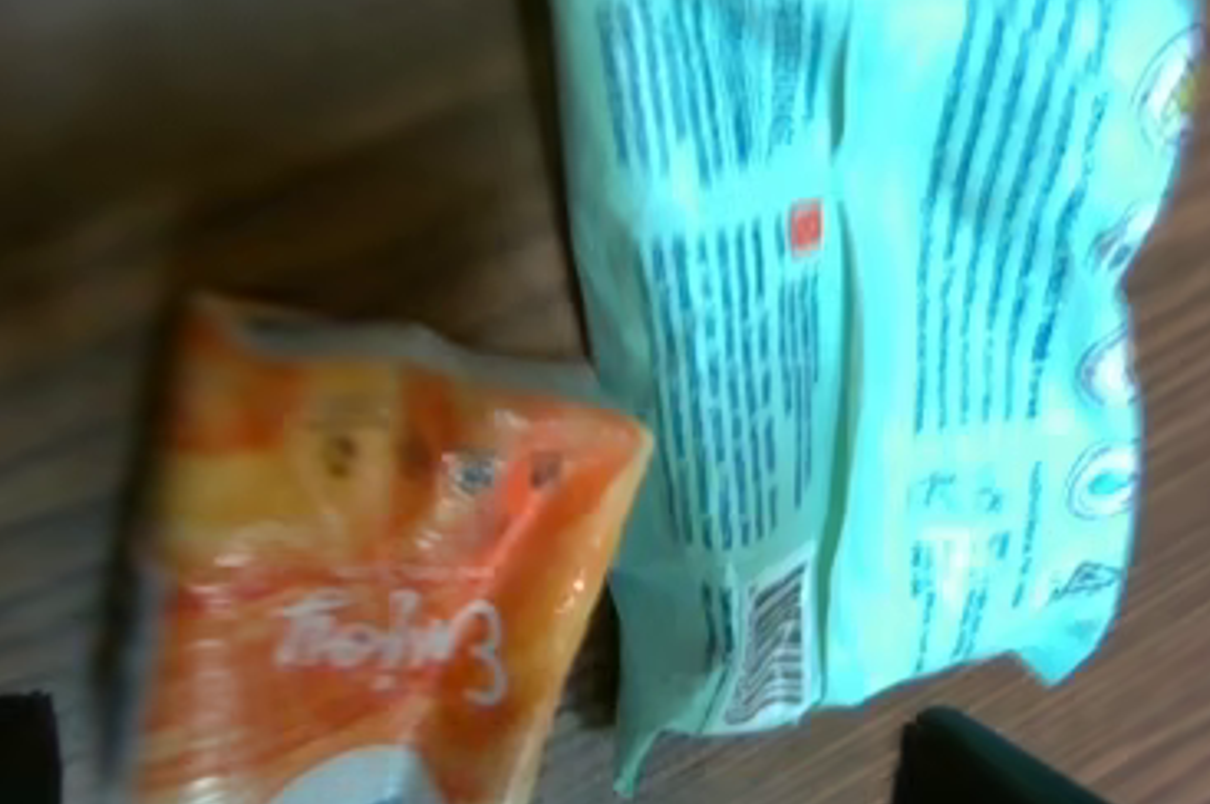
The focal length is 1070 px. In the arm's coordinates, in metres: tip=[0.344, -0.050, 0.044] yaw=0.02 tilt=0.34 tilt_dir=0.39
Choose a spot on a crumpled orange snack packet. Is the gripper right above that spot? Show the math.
Crumpled orange snack packet: at (367, 647)
Where the gripper would land: (405, 601)
Offset right in the image: about -0.004 m
Offset up in the image: about -0.006 m
Image right, in the arm's axes = (cos(yaw), sin(yaw)) = (cos(0.02), sin(0.02)) = (1.000, 0.020)
Image up, in the arm's axes = (-sin(yaw), cos(yaw)) = (-0.020, 1.000)
Move = offset right * image right + offset up * image up = -0.004 * (1.000, 0.020) + (-0.006) * (-0.020, 1.000) = (-0.004, -0.006) m
Goal = tip + move = (0.344, -0.050) + (-0.004, -0.006) = (0.340, -0.056) m
Length of the move = sqrt((-0.004)^2 + (-0.006)^2) = 0.007 m
Lined up (within 0.02 m)? 0.007 < 0.02, so yes
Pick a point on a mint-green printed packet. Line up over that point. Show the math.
Mint-green printed packet: at (858, 271)
Where the gripper would land: (405, 601)
Offset right in the image: about 0.058 m
Offset up in the image: about 0.034 m
Image right, in the arm's axes = (cos(yaw), sin(yaw)) = (cos(0.02), sin(0.02)) = (1.000, 0.020)
Image up, in the arm's axes = (-sin(yaw), cos(yaw)) = (-0.020, 1.000)
Move = offset right * image right + offset up * image up = 0.058 * (1.000, 0.020) + 0.034 * (-0.020, 1.000) = (0.057, 0.035) m
Goal = tip + move = (0.344, -0.050) + (0.057, 0.035) = (0.401, -0.015) m
Length of the move = sqrt(0.057^2 + 0.035^2) = 0.067 m
Lined up before moving (within 0.02 m)? 0.067 >= 0.02, so no
